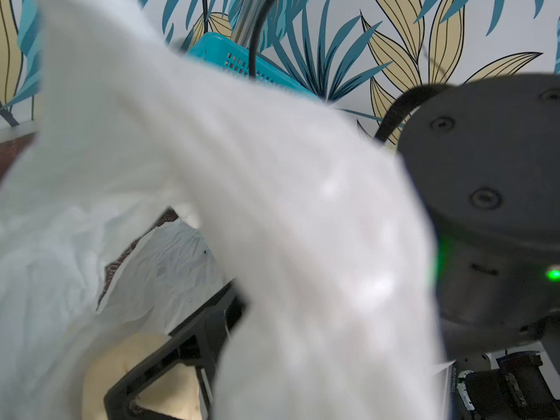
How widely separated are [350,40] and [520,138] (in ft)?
2.071

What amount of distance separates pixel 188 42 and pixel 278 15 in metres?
0.227

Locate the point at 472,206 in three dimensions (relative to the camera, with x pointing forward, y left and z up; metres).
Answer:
(0.081, -0.049, 0.001)

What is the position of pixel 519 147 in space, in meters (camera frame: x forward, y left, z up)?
(0.089, -0.065, 0.016)

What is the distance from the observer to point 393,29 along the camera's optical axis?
23.21 inches

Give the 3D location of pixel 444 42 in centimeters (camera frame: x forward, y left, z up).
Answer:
(56.6, -29.2, 28.5)

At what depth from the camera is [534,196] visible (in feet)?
0.262

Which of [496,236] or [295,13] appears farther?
[295,13]

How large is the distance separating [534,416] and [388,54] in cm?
58.7

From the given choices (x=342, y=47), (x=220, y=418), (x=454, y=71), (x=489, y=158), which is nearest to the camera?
(x=220, y=418)

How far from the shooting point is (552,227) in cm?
7.5

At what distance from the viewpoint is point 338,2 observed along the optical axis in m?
0.608

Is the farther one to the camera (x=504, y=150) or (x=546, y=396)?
(x=546, y=396)

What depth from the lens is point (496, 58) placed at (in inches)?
21.63

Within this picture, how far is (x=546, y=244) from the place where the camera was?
7.4cm

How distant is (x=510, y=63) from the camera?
0.544 metres

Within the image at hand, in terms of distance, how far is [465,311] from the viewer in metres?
0.098

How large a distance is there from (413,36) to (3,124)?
27.90 inches

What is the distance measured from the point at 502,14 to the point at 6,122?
0.785 m

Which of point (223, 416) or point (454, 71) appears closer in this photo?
point (223, 416)

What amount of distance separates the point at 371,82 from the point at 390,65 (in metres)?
0.044

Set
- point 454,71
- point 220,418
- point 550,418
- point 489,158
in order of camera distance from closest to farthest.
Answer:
point 220,418 < point 489,158 < point 550,418 < point 454,71

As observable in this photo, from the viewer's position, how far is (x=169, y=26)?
19.94 inches
